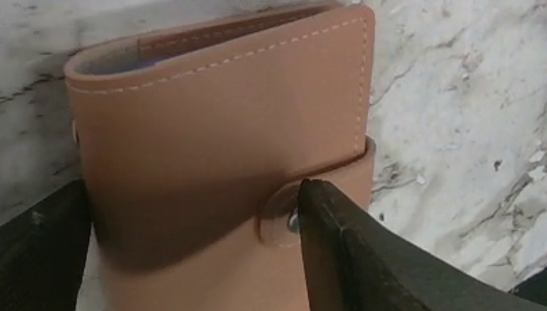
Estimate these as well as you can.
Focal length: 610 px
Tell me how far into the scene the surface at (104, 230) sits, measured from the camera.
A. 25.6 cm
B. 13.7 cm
B. 13.7 cm

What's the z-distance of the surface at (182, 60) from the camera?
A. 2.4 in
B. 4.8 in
B. 4.8 in

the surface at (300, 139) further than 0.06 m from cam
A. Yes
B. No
A. Yes

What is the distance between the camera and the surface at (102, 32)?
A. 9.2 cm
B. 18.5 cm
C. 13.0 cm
C. 13.0 cm

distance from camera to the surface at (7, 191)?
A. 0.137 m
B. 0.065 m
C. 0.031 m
A. 0.137 m

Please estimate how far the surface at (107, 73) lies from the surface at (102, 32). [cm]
1.1 cm

